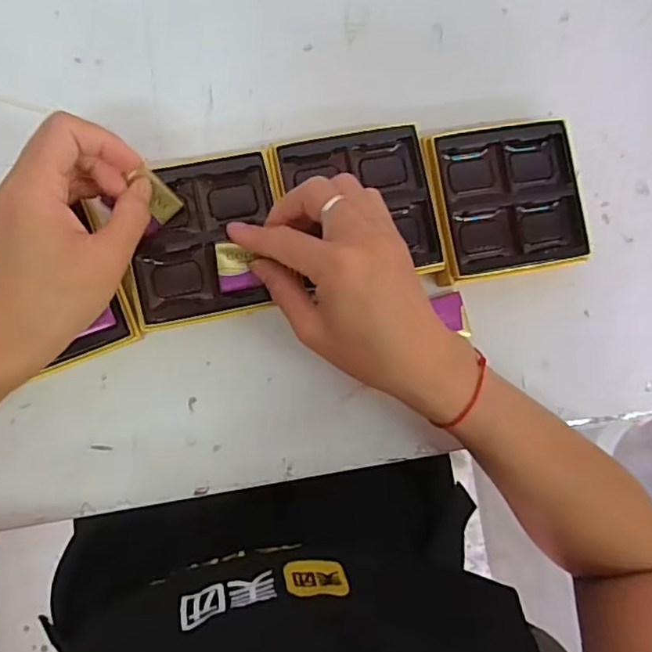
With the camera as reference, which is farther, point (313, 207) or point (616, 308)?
point (616, 308)

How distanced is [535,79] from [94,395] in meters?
0.38

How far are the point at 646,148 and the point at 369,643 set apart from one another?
16.85 inches

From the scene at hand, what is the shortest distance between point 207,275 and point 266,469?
0.431 ft

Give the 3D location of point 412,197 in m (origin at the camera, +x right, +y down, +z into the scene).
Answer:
(0.055, -0.083, 0.370)

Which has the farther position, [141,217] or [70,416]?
[70,416]

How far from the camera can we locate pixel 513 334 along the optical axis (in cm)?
40.3

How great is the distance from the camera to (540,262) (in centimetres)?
38.3

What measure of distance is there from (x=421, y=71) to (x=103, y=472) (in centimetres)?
34.2

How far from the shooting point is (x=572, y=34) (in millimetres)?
420

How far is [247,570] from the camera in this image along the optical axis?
1.040 ft

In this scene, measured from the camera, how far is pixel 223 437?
0.37 metres

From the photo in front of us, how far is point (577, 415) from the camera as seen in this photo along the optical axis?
415 mm

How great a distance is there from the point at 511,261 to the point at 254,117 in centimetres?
19.7

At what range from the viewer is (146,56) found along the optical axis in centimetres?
36.7

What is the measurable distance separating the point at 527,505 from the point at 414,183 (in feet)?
0.69

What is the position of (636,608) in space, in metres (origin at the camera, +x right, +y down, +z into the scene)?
(0.177, 0.162, 0.348)

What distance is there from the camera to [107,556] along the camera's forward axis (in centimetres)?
48.7

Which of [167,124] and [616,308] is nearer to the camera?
[167,124]

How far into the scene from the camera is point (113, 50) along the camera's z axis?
36.4 centimetres

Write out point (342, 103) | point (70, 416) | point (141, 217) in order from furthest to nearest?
point (342, 103)
point (70, 416)
point (141, 217)

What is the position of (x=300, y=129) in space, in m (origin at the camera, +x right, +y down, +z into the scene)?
(-0.018, -0.134, 0.384)

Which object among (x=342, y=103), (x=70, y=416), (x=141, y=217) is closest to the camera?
(x=141, y=217)
